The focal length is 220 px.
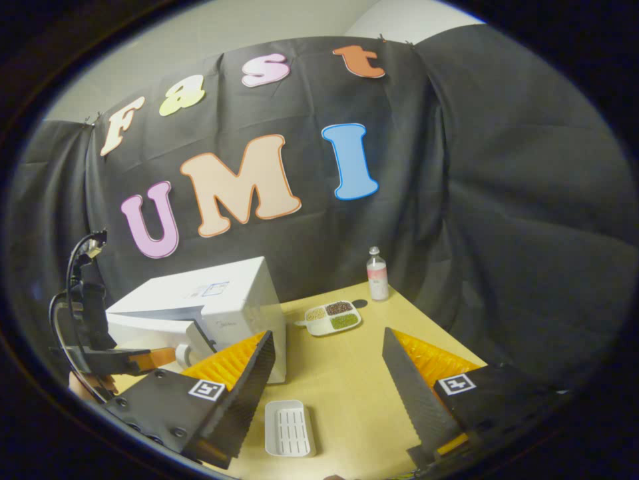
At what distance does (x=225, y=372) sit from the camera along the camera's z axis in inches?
3.13

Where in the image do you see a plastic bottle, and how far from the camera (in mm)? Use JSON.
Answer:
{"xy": [376, 274], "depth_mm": 608}

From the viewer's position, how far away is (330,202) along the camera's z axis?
0.706 metres

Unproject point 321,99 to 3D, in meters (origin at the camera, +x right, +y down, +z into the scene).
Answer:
(0.005, -0.571, 0.606)

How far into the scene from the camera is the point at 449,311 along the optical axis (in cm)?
80.1

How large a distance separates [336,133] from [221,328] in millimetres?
708

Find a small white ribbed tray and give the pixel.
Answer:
(290, 427)

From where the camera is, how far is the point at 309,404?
30.0 centimetres

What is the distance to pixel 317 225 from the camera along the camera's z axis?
0.717m

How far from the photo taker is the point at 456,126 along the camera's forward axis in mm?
583

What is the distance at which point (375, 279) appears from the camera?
0.613 metres

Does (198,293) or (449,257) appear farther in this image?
(449,257)

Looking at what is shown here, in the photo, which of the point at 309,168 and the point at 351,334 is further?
the point at 309,168

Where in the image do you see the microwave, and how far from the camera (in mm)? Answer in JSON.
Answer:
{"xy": [231, 293], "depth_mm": 359}

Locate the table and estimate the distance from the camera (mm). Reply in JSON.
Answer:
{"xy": [351, 387], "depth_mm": 331}

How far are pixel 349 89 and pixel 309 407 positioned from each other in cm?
107.1

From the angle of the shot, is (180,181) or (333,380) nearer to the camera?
(333,380)

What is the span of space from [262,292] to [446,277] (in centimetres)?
76.5

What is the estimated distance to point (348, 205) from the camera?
0.719 metres

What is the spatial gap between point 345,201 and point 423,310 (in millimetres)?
653

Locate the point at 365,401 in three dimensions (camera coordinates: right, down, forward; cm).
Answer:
(8.6, 34.4, 28.5)
